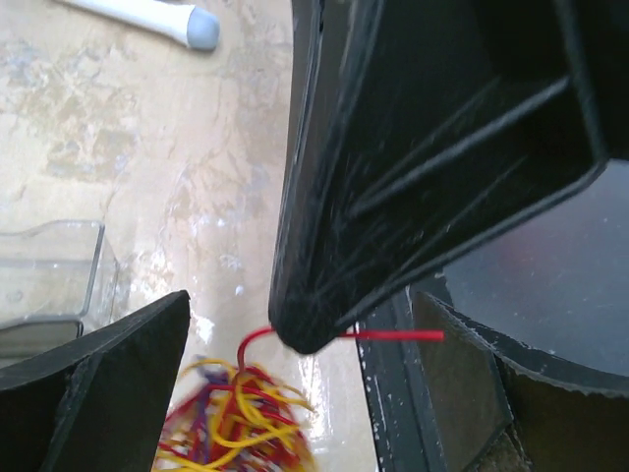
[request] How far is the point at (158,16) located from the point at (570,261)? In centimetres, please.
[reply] 59.7 centimeters
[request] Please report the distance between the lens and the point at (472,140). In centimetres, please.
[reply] 7.5 centimeters
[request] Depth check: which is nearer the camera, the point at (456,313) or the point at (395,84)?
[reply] the point at (395,84)
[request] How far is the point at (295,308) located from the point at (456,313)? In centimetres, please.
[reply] 5.9 centimeters
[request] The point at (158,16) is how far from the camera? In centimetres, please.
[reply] 48.0 centimeters
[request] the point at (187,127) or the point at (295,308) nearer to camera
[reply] the point at (295,308)
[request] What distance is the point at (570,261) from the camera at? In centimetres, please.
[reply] 46.4 centimeters
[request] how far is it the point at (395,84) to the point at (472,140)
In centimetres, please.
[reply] 2.0 centimeters
